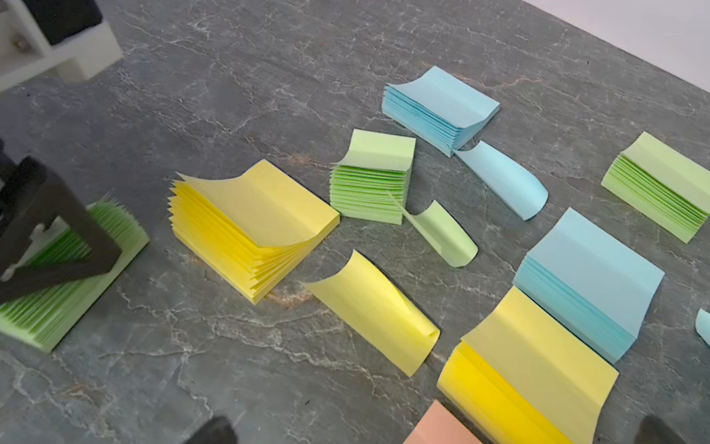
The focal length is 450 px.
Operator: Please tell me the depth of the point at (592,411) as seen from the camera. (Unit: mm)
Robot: about 234 millimetres
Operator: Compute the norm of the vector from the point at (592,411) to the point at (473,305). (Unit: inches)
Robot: about 3.5 inches
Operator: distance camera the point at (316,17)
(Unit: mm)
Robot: about 493 millimetres
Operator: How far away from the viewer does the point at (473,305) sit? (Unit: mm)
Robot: about 289 millimetres
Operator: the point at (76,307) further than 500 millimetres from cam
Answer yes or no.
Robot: no
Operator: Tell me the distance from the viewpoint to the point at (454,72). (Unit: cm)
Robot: about 43.7 centimetres
